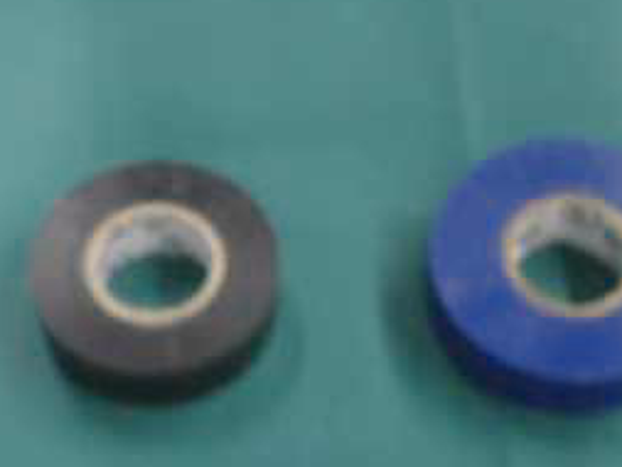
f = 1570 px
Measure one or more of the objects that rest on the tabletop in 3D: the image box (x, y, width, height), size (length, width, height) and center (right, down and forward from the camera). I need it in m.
1. black tape roll: [30, 162, 248, 236]; [0.066, 0.064, 0.019]; [-0.042, 0.016, 0.426] m

